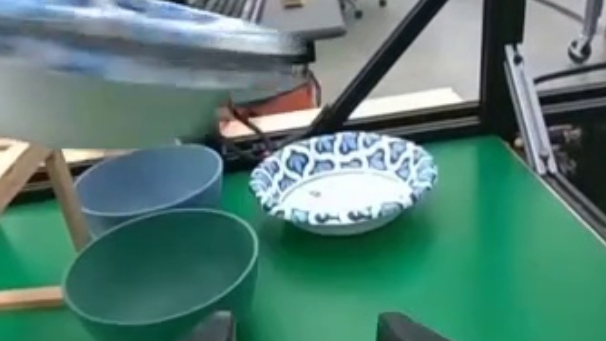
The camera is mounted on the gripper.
What's the range from the camera to pixel column 351, row 107, in inches? Digits only.
Answer: 28
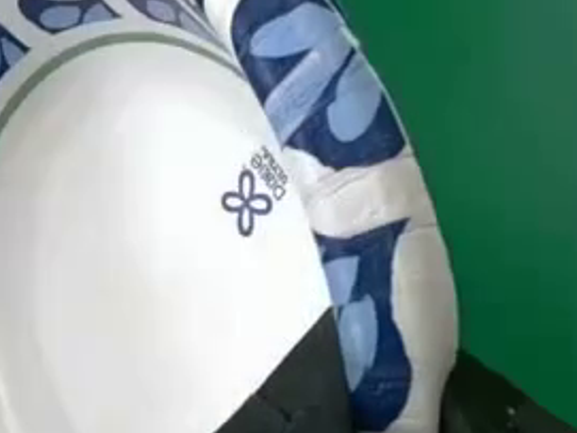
What's the range from the camera to pixel column 333, row 35, in inches? Digits only.
Answer: 3
